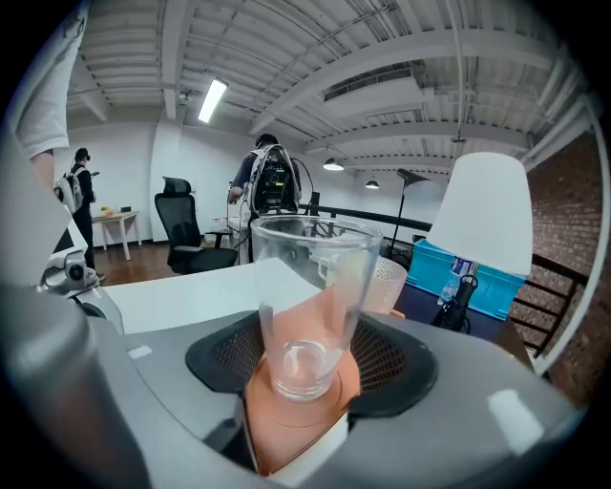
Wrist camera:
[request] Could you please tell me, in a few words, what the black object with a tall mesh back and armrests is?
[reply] An office chair
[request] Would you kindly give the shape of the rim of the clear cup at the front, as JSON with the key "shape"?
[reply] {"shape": "round"}
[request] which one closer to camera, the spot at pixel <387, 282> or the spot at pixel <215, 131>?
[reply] The spot at pixel <387, 282>.
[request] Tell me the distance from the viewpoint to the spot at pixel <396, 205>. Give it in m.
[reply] Roughly 4.47 m.
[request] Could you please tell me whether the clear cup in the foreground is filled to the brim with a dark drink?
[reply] No, the clear cup is not filled with a dark drink.
